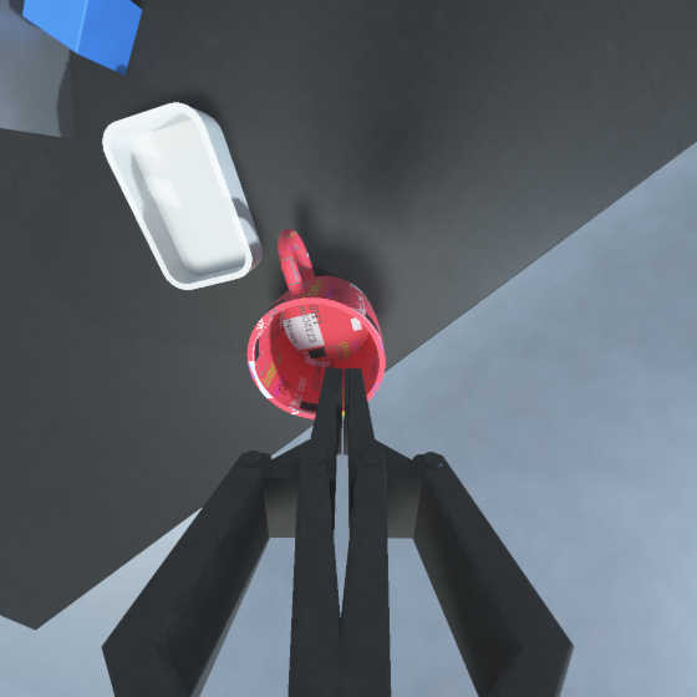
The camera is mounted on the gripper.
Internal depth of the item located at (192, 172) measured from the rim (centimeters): 2.4
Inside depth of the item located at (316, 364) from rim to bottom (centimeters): 7.2
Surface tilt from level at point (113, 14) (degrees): 90
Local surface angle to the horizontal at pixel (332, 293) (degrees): 89
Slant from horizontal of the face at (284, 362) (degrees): 85
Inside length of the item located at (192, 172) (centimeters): 10.0
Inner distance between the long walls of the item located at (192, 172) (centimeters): 6.1
